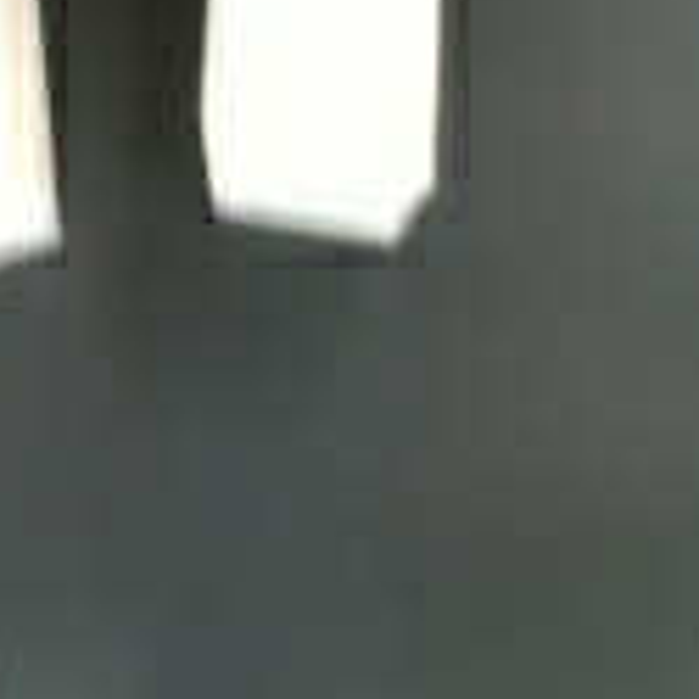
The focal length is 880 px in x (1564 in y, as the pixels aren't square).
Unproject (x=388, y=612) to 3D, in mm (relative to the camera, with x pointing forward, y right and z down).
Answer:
(145, 6, 24)

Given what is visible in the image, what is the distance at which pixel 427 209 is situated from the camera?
0.489ft

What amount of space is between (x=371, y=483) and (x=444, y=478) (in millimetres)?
12

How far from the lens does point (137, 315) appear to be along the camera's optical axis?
14.2 centimetres

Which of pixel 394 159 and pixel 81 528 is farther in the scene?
pixel 81 528

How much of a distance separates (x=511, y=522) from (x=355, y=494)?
0.085ft

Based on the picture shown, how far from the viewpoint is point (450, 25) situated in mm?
151

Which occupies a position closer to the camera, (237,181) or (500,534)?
(237,181)

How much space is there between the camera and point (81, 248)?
0.14 meters

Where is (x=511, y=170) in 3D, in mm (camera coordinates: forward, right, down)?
(151, 27, -17)

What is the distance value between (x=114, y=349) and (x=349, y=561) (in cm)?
4.3

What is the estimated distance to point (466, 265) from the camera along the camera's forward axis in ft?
0.49

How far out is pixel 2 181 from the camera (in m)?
0.11

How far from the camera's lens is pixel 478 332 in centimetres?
14.9

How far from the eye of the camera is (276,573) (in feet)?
0.47

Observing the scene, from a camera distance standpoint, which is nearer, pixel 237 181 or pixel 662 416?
pixel 237 181

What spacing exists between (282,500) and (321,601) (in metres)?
0.01

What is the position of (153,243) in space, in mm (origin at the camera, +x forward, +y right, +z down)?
(143, -32, -10)

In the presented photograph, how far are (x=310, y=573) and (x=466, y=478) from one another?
0.03 m

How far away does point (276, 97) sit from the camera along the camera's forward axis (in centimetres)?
11.5

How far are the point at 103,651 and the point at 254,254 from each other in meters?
0.04
